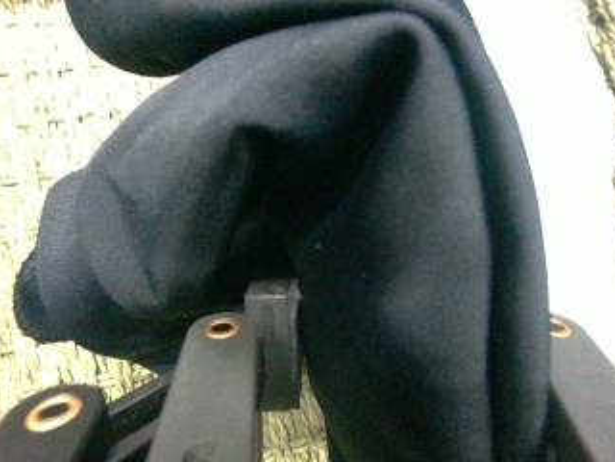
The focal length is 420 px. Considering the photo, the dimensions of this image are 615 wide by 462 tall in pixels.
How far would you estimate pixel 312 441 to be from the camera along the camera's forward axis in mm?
172

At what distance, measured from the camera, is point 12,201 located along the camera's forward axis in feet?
0.607

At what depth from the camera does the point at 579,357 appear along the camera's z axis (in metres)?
0.063

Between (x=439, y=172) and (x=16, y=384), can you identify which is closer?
(x=439, y=172)

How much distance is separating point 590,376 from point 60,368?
0.596ft

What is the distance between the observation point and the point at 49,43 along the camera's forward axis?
20.9 cm

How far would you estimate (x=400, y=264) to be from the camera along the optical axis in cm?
6.0

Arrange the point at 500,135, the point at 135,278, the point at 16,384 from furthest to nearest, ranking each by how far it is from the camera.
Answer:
the point at 16,384 → the point at 135,278 → the point at 500,135

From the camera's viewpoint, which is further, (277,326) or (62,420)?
(277,326)

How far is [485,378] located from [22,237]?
19.3 cm

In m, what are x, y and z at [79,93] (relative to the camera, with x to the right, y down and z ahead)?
(-0.108, -0.066, 0.203)

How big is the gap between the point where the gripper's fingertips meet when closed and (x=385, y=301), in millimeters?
51

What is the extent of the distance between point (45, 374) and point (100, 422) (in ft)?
0.446

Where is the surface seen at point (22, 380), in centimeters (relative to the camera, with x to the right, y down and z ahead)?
(-11.1, 5.8, 16.7)

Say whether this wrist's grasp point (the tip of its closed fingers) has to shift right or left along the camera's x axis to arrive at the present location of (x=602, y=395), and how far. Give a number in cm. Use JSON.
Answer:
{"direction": "right", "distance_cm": 2.5}

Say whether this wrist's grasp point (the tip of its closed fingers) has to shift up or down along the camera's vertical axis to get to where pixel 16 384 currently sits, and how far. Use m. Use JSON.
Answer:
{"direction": "down", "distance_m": 0.052}

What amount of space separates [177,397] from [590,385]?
5.8 cm

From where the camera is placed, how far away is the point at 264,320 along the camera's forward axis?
0.267 ft

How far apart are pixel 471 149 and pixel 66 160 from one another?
0.631 feet

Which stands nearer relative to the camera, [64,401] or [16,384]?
[64,401]

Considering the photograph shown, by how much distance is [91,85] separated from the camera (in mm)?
205

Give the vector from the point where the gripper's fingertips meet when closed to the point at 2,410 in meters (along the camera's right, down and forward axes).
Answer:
(-0.130, 0.061, 0.050)

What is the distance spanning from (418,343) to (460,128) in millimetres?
30

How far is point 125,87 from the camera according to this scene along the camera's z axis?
8.14 inches

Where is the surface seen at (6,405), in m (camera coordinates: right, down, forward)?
(-0.114, 0.066, 0.163)

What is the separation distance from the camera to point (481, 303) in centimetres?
5.5

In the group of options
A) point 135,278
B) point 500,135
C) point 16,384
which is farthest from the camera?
point 16,384
